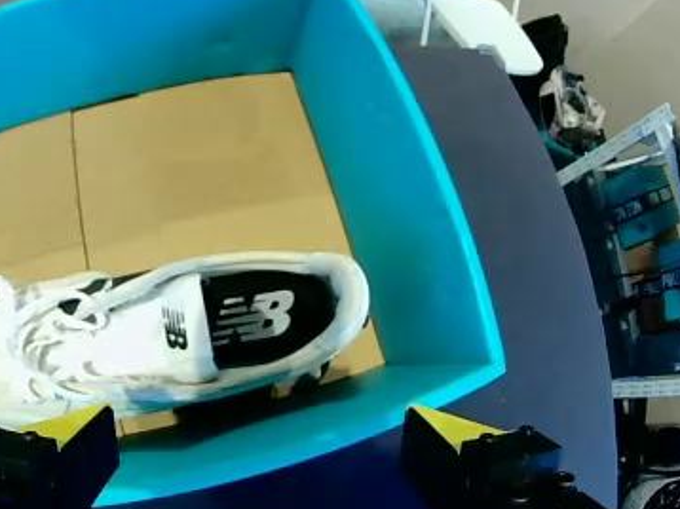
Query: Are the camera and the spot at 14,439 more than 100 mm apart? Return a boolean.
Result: False
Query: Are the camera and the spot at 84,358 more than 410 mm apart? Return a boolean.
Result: False
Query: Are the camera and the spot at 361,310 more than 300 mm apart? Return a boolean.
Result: False
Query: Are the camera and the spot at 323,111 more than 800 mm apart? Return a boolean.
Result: False
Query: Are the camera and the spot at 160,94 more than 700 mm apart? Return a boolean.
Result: False
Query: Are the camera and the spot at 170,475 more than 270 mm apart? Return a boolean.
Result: False
